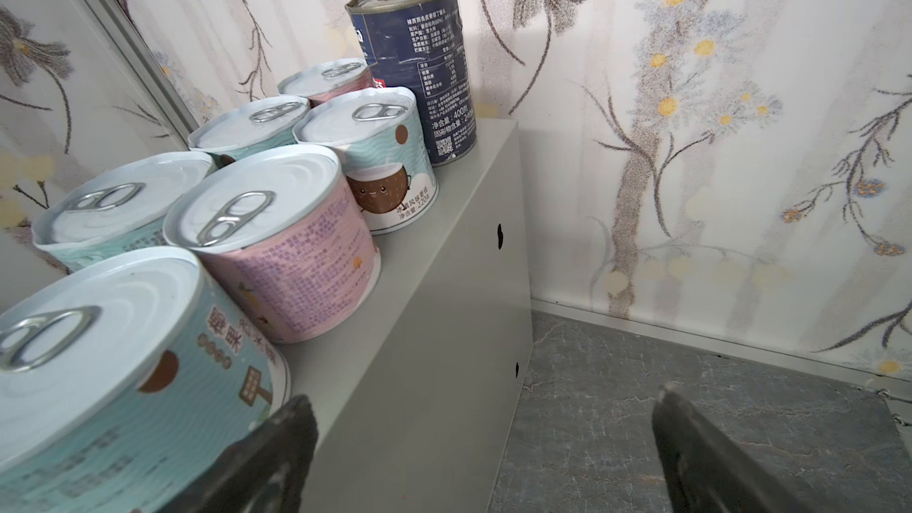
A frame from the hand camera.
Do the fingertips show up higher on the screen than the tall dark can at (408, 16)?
No.
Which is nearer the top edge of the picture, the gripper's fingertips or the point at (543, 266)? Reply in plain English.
The point at (543, 266) is nearer the top of the picture than the gripper's fingertips.
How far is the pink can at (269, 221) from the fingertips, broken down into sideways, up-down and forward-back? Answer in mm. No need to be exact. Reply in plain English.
Along the gripper's own axes, the pink can at (269, 221) is offset from the fingertips by 86 mm left, 23 mm up and 65 mm forward.
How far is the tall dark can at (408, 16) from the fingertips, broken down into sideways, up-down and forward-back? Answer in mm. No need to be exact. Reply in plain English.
Along the gripper's own axes, the tall dark can at (408, 16) is offset from the fingertips by 43 mm left, 96 mm up and 177 mm forward.
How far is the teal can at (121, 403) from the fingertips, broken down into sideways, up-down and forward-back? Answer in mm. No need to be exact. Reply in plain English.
Along the gripper's own axes, the teal can at (121, 403) is offset from the fingertips by 96 mm left, 5 mm up and 0 mm forward.
